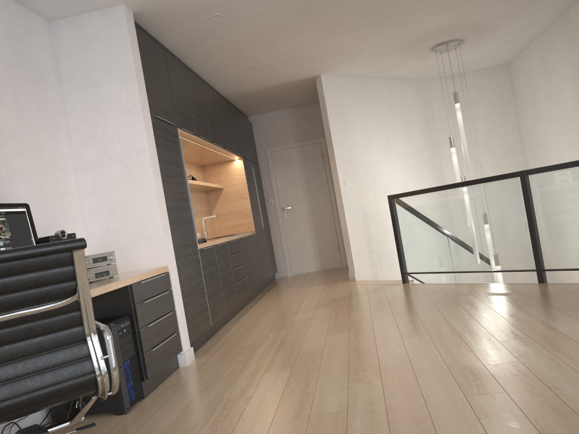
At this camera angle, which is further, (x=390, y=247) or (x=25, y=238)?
(x=390, y=247)

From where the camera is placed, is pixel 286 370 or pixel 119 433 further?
pixel 286 370

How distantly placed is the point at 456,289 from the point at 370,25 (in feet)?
8.95

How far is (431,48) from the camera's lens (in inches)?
243

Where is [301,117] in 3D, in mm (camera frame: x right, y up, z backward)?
(197, 1607, -8121)

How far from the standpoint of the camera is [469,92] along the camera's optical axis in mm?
7784

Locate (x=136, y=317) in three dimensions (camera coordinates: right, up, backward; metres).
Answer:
(-0.94, -0.62, -3.07)

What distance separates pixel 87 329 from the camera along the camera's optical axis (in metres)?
1.79

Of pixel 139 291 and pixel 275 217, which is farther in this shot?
pixel 275 217

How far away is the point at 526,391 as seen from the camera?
223 cm

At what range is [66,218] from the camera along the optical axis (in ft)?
11.6

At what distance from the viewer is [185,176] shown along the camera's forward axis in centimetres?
441

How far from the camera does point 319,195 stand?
8112 mm

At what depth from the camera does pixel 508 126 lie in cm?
772

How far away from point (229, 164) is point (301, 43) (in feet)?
7.71

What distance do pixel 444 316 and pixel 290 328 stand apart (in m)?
1.30

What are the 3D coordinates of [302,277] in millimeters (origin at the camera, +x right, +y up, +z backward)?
(205, -939, -7750)

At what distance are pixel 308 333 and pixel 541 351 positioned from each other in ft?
5.90

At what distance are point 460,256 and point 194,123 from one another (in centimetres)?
297

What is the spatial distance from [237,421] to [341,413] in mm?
519

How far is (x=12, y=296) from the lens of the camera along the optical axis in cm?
164

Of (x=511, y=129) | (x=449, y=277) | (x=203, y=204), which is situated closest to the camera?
(x=449, y=277)

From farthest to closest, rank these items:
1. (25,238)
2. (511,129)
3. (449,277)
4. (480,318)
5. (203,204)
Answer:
(511,129), (203,204), (449,277), (480,318), (25,238)
